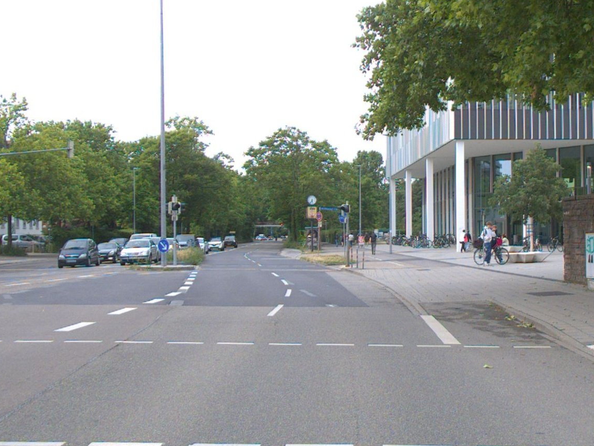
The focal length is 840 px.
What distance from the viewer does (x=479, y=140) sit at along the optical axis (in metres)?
63.4

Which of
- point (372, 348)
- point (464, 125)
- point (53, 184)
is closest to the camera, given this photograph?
point (372, 348)

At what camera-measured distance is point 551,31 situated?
13164 mm

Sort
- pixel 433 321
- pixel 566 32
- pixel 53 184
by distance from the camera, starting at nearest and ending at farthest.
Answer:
pixel 566 32, pixel 433 321, pixel 53 184

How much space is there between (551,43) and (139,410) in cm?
900

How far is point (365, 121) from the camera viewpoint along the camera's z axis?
19.8m

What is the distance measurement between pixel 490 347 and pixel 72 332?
6.53 metres

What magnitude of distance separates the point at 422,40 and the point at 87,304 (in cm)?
933

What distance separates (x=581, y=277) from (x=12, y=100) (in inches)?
2360

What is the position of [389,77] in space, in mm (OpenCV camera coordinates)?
(2050, -3072, 18575)

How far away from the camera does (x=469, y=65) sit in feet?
60.0

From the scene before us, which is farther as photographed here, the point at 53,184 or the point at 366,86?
the point at 53,184

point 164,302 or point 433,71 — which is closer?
point 433,71

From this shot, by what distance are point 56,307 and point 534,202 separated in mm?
33813

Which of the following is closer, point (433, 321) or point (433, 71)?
point (433, 321)

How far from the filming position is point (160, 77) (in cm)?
4030

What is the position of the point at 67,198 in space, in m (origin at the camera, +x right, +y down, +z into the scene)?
(-18.87, -1.95, 71.58)

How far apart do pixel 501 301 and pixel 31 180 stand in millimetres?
59168

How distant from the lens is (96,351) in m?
11.1

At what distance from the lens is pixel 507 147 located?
69.5m

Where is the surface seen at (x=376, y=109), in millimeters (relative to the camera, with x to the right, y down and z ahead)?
(1842, -2487, 19230)

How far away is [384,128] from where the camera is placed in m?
22.3

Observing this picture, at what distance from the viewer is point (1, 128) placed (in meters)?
69.7
